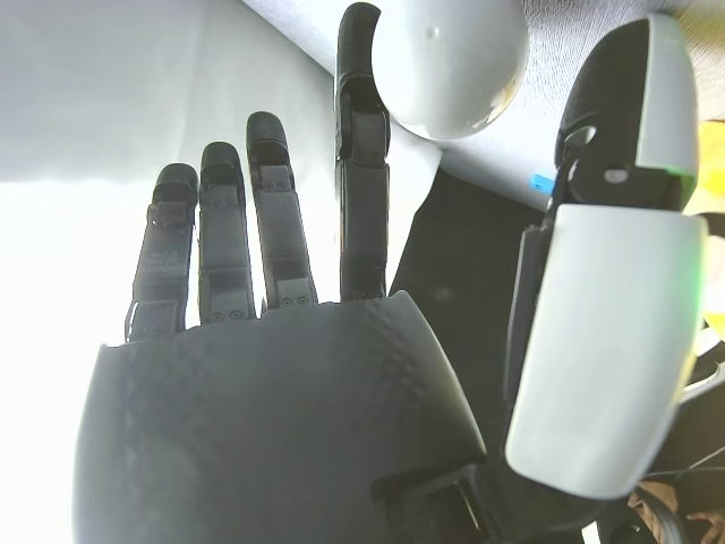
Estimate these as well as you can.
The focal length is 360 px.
> When you look at this photo, can you tell me which of the two, the surface at x=411, y=195 or the surface at x=86, y=42, is positioned farther away from the camera that took it?
surface at x=411, y=195
> Which is more close to camera, the surface at x=228, y=130 or the surface at x=53, y=44?
surface at x=53, y=44
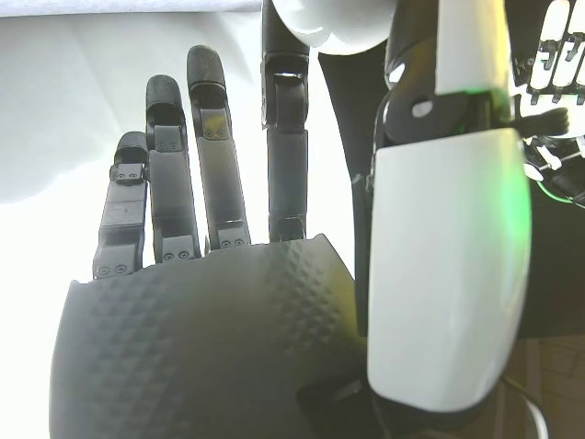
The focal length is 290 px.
> Which is more close to camera, the surface at x=151, y=34 or the surface at x=5, y=180?
surface at x=5, y=180
